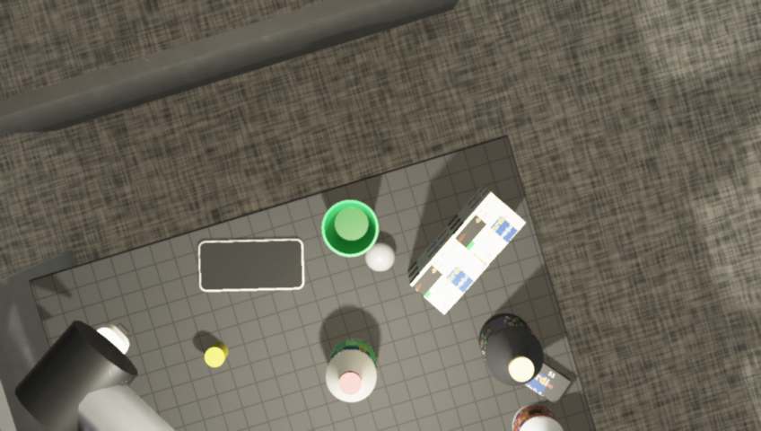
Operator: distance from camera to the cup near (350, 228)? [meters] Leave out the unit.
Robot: 2.56
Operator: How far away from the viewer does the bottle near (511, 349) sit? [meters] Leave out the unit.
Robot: 2.34
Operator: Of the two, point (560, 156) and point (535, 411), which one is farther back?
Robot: point (560, 156)
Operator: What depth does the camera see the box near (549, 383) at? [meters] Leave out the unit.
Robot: 2.55
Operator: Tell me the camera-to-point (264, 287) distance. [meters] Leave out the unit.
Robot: 2.56
